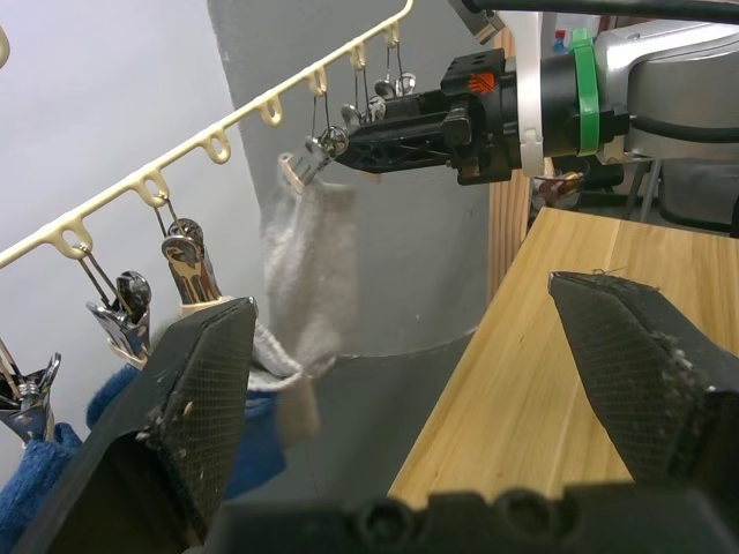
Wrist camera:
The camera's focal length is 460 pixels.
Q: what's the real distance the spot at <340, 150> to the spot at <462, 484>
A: ~0.234 m
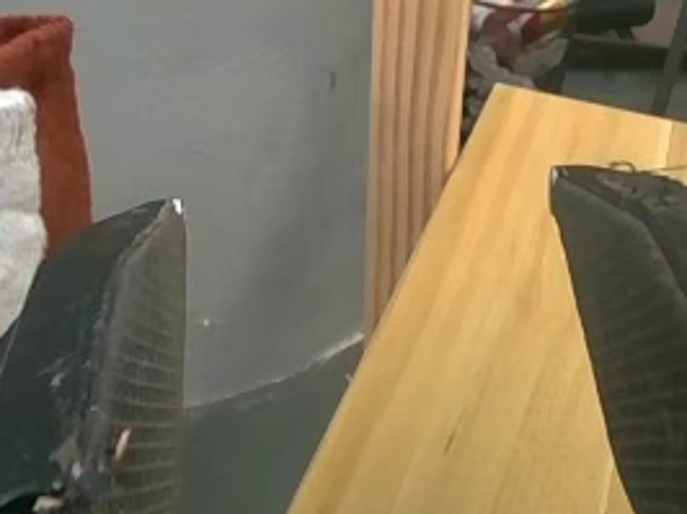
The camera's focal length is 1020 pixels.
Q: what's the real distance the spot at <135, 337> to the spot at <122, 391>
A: ~0.007 m
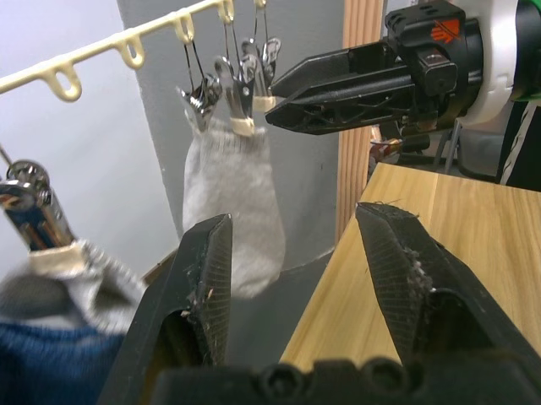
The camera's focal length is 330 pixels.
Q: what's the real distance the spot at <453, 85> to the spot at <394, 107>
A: ~0.025 m
